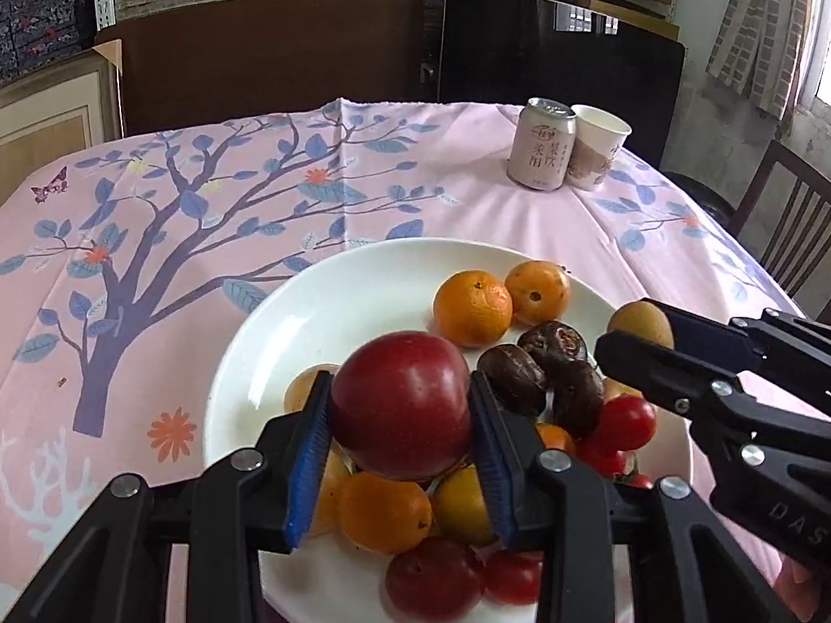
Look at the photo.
When swapping the paper cup and the fruit at column 398, row 395, which object travels toward the right of the frame: the fruit at column 398, row 395 or the paper cup? the fruit
When the paper cup is spotted before the fruit at column 398, row 395 during a straight side-to-side glance across the photo, toward which side, right or left, is the glance moving? left
If the picture loses rows of pixels from its top, does the paper cup outlast the fruit at column 398, row 395? no
